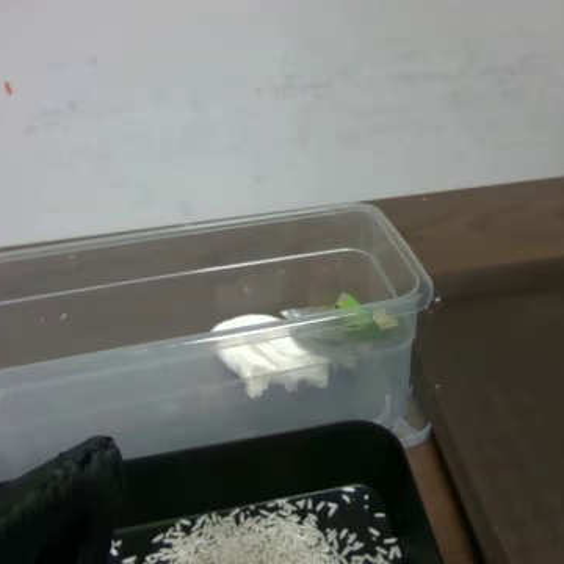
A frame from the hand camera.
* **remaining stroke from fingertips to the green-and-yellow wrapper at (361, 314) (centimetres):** 15.1
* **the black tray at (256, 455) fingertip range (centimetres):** 18.1
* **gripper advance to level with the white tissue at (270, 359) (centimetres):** 14.4
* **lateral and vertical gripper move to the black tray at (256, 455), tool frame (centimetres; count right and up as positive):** [-4.8, -12.2]
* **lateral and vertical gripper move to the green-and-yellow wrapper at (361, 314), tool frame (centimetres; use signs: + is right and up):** [+0.5, -5.4]
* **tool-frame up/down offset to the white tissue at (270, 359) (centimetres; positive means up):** -7.6
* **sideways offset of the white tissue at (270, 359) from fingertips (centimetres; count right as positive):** -4.1
